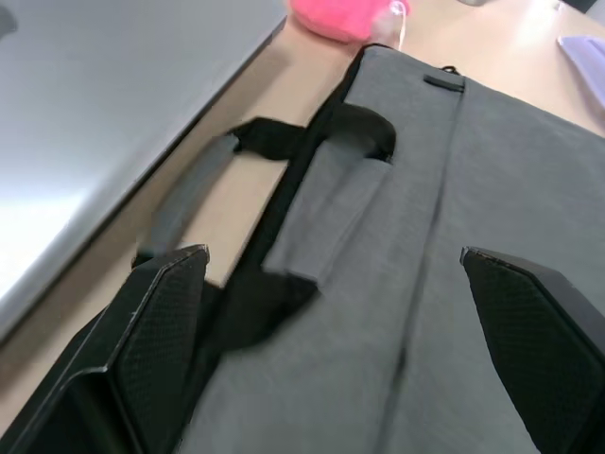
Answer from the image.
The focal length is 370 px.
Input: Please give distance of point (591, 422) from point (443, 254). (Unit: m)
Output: 0.144 metres
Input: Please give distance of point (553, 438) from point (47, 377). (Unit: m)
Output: 0.087 metres
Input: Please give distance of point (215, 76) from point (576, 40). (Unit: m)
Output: 0.456 metres
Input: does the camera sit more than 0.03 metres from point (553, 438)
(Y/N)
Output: Y
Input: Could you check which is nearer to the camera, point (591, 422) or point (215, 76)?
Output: Point (591, 422)
